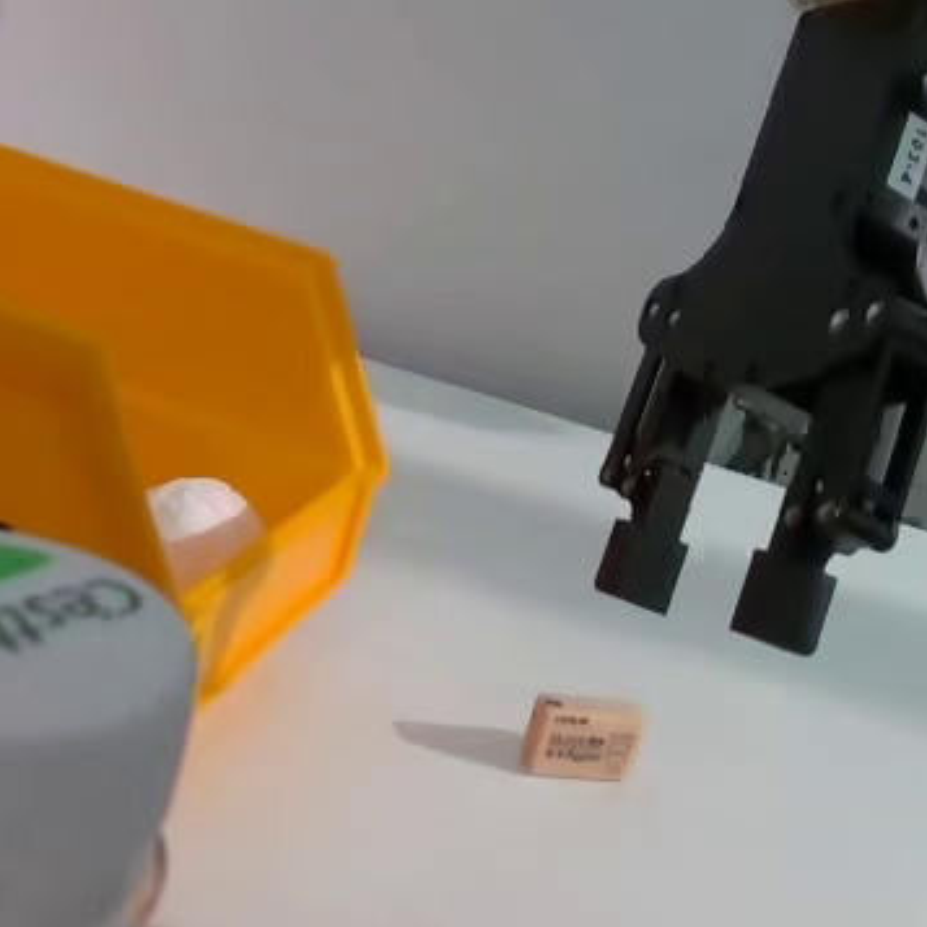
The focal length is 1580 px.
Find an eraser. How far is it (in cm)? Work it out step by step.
Location: (577, 736)
Edges: (526, 734), (640, 742)
Span in the image = √((640 − 526)² + (742 − 734)²) = 114 px
Actual span ≈ 3.4 cm
Depth = focal length × actual span / span in the image = 1580 × 3.4 / 114 = 47.1 cm
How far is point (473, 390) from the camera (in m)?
0.850
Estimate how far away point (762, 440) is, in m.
2.071
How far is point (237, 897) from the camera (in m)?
0.372
